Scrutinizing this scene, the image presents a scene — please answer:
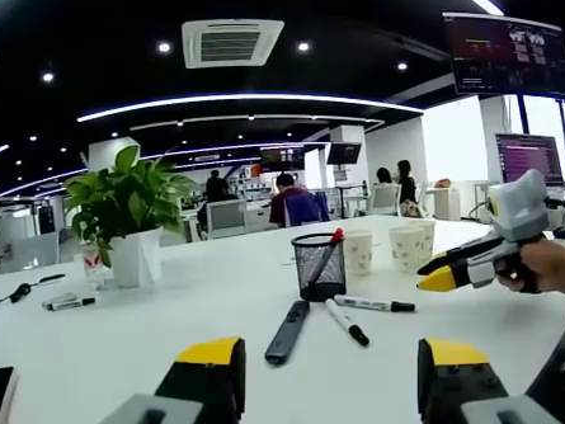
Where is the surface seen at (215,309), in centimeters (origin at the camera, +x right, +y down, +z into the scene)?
(-11.9, 16.3, 42.9)

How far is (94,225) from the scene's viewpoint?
0.521 meters

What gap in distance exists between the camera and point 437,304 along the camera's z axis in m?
0.327

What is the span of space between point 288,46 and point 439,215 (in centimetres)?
378.3

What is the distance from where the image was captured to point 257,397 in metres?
0.206

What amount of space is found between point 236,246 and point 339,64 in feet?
12.133

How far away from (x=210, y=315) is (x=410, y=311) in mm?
310

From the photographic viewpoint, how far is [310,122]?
19.354ft

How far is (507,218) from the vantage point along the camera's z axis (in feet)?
0.728

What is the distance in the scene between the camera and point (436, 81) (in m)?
3.866

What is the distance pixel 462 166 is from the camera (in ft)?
14.155

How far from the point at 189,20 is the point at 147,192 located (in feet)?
7.653

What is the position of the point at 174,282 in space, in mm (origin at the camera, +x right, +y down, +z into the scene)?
(-265, 164, 596)

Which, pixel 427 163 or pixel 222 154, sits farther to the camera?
pixel 222 154

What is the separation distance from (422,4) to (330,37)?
1.238 m

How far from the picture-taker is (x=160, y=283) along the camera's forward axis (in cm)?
59.2

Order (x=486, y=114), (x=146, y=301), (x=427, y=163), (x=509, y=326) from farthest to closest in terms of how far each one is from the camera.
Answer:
(x=427, y=163)
(x=486, y=114)
(x=146, y=301)
(x=509, y=326)

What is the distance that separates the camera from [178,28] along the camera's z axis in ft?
7.337

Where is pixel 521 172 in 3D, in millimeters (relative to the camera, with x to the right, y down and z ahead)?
(895, -172, 712)

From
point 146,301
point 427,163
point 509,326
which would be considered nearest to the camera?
point 509,326

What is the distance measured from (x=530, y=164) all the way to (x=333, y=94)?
4.462 meters

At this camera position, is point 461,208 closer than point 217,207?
No

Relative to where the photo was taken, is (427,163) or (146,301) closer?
(146,301)
